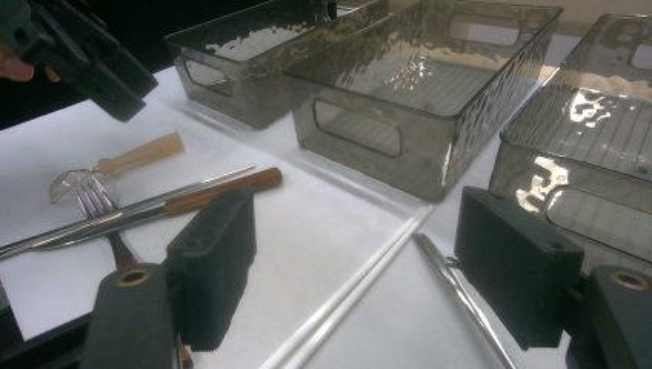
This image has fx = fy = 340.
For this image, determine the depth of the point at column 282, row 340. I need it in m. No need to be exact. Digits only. 0.19
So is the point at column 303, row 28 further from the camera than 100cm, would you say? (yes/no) no
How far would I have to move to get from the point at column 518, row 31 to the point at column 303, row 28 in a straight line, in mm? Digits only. 319
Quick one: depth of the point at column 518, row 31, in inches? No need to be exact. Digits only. 15
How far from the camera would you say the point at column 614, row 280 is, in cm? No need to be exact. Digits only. 6
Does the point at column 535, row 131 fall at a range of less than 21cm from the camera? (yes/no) no
